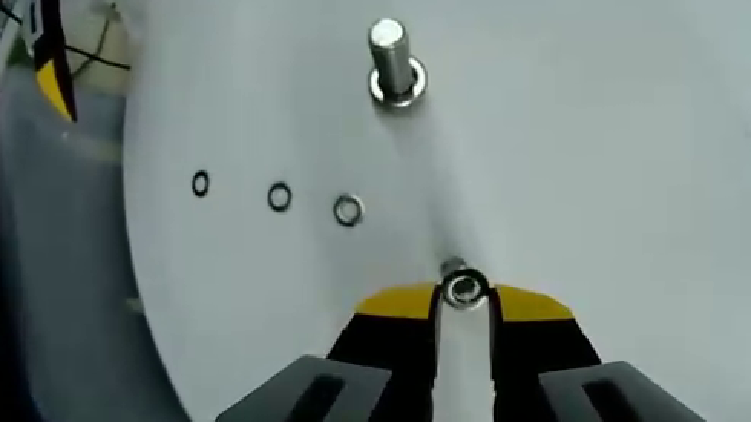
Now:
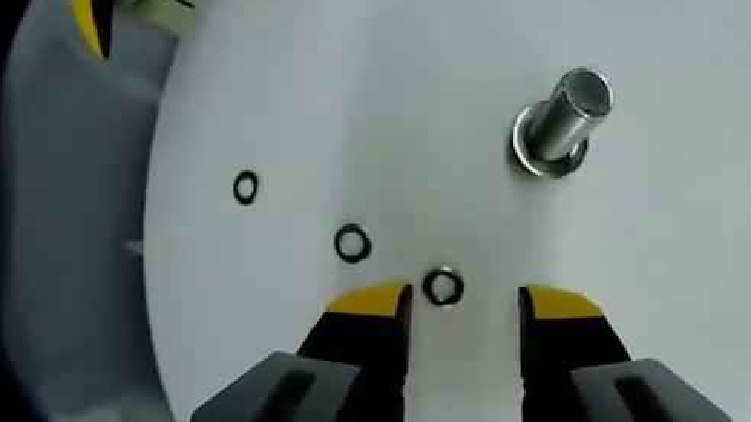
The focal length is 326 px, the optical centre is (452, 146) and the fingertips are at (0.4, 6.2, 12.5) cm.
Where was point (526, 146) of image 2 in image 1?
[381, 89]
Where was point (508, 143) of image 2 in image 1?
[370, 93]
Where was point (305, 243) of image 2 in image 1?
[251, 210]
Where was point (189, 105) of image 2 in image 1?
[146, 139]
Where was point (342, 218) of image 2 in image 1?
[273, 180]
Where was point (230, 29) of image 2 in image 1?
[164, 74]
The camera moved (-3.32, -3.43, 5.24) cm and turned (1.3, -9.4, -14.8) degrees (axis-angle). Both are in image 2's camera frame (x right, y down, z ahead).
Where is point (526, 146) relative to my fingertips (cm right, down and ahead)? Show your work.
In image 1: (381, 89)
Lens distortion: small
Corrected for the turn = (381, 89) rotated by (-1.3, 9.4, 14.8) degrees = (451, 88)
Shift in x = 451 - 526 = -75 px
Pixels from centre = 451 - 452 = -1 px
Depth = (focal length * move right - pixels from centre * move ahead) / shift = (326 * (-3.32) - (-1) * 5.24) / (-75) = (-1082.32 - (-5.24)) / (-75) = -1077.08 / (-75) = 14.4 cm
Right of the camera = (x - centre x) * depth / focal length = (526 - 452) * 14.4 / 326 = 3.3 cm
Down from the camera = (y - centre y) * depth / focal length = (146 - 146) * 14.4 / 326 = 0.0 cm
From the fingertips = (right, down, depth) - fingertips = (3.3, 0.0, 14.4) - (0.4, 6.2, 12.5) = (2.9, -6.2, 1.9) cm
Between the fingers? no
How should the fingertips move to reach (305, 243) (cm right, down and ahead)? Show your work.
In image 1: (251, 210)
Lens distortion: too large to triangulate
Estimated depth ≈ 14.7 cm
Right of the camera ≈ -7.4 cm
Down from the camera ≈ 4.9 cm
From the fingertips = (right, down, depth) - fingertips = (-7.4, 4.9, 14.7) - (0.4, 6.2, 12.5) = (-7.8, -1.3, 2.2) cm
Between the fingers? no
